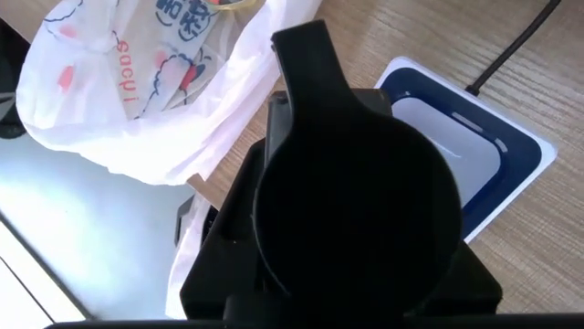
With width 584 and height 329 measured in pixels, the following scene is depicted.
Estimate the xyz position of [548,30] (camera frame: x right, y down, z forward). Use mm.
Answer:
(161, -83, 185)

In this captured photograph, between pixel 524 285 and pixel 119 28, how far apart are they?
1.328ft

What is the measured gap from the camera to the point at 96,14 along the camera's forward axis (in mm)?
285

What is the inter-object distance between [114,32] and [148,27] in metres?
0.034

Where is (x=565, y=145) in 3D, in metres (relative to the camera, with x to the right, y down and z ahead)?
(0.174, -0.011, 0.187)

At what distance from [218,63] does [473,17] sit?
0.673ft

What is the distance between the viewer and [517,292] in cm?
20.3

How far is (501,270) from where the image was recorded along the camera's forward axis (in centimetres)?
20.6

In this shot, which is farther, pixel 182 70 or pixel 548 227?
pixel 182 70

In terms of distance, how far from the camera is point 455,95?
176 millimetres

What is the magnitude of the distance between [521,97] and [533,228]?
0.286ft

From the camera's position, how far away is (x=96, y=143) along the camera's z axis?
0.701 ft

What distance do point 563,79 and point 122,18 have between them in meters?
0.365

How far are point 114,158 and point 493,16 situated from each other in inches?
11.41

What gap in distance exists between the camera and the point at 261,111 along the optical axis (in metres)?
0.263

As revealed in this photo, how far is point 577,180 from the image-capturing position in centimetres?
18.6

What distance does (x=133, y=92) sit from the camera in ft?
0.987

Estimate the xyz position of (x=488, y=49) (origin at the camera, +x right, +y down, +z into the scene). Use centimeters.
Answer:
(13.2, -7.6, 19.8)

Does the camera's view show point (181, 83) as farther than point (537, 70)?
Yes

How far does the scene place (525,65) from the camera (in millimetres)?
191

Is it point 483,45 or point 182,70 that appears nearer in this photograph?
point 483,45
